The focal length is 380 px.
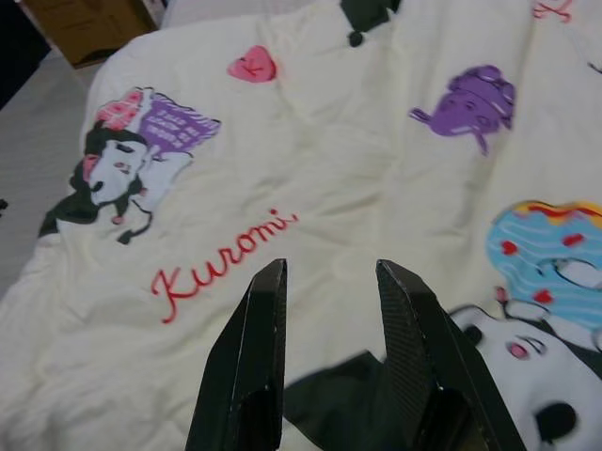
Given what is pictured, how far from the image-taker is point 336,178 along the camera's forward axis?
377mm

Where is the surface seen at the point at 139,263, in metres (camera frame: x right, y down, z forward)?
(-0.146, 0.035, 0.347)

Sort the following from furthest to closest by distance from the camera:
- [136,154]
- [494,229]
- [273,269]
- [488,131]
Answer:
1. [136,154]
2. [488,131]
3. [494,229]
4. [273,269]

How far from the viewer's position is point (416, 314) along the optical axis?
0.082 metres

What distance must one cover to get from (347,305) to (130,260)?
0.672 ft

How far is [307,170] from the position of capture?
39.0 centimetres

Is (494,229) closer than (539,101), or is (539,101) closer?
(494,229)

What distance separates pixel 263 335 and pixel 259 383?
0.011 m

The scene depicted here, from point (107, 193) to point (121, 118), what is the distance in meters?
0.124

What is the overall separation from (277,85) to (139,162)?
191 millimetres

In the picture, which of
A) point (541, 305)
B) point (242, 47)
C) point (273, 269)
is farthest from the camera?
point (242, 47)

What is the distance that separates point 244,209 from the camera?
0.365 m

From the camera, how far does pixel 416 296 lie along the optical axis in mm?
87

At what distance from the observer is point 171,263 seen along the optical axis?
1.104 feet

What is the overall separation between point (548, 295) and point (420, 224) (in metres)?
0.104

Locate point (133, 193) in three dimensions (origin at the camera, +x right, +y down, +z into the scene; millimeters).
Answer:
(-178, -34, 406)

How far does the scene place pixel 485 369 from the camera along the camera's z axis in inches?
2.84

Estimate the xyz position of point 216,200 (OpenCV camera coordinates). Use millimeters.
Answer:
(-83, -24, 377)

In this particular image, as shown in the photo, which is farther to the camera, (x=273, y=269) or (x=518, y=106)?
(x=518, y=106)

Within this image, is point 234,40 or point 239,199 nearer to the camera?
point 239,199

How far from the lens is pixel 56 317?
13.12 inches

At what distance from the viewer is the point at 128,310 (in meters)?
0.317

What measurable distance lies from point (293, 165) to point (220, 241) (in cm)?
11.2
